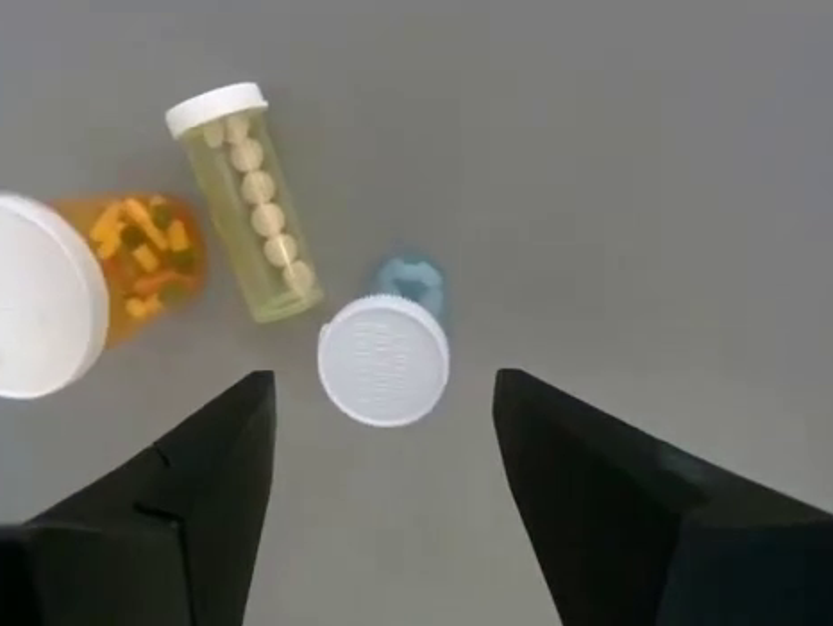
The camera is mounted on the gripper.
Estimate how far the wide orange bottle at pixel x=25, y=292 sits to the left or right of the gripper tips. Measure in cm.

7.7 centimetres left

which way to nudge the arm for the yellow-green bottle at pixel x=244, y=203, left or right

left

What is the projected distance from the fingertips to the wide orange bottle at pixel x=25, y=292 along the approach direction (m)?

~0.017 metres

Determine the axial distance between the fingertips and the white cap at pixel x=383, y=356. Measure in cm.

~0.8 centimetres

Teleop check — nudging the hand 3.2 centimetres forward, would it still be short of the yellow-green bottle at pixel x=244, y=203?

yes

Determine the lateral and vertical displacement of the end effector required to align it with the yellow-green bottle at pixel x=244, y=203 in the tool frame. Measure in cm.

3.8 centimetres left, 2.5 centimetres up

